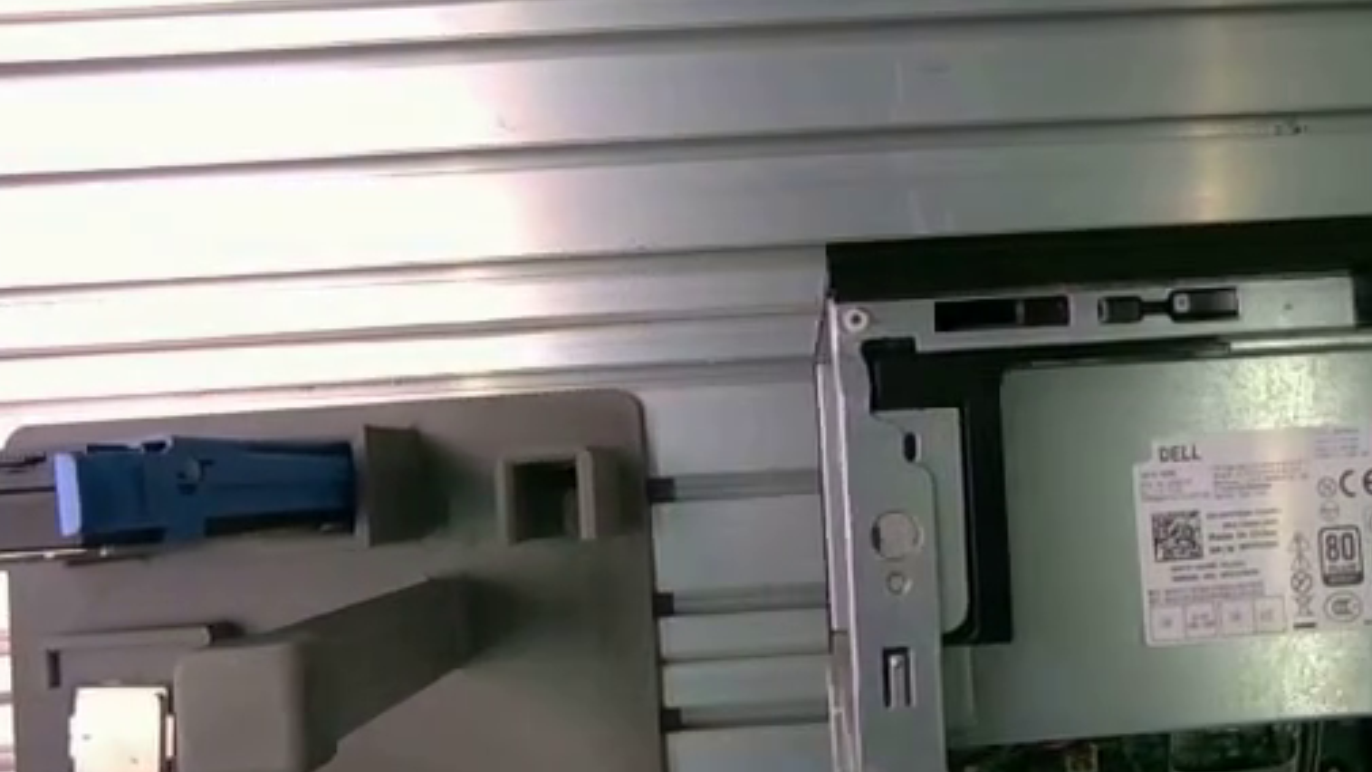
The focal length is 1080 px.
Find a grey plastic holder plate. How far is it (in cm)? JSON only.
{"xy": [533, 746], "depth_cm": 36.3}
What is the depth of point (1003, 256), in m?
0.21
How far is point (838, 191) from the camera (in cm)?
37.7
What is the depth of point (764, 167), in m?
0.38
